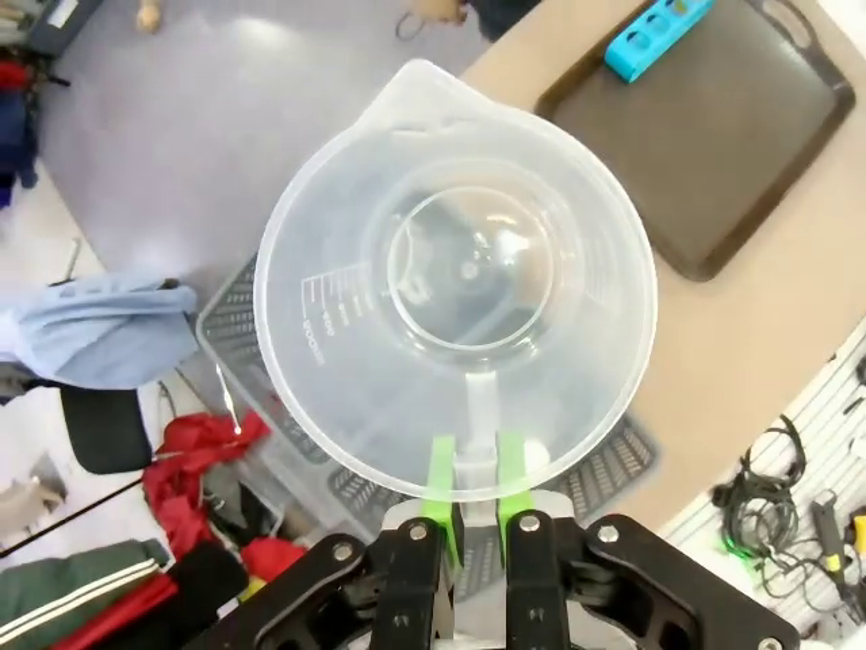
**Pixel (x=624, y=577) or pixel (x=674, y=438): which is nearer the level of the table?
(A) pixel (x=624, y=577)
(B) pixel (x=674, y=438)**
(B) pixel (x=674, y=438)

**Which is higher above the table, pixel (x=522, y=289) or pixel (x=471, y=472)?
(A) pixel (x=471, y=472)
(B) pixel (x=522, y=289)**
(A) pixel (x=471, y=472)

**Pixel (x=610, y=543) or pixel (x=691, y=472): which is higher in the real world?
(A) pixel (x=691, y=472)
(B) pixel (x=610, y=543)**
(B) pixel (x=610, y=543)

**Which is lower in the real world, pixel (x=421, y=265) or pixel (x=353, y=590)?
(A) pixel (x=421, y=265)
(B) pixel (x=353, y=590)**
(A) pixel (x=421, y=265)

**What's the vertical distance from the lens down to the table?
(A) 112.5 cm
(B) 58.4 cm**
(B) 58.4 cm

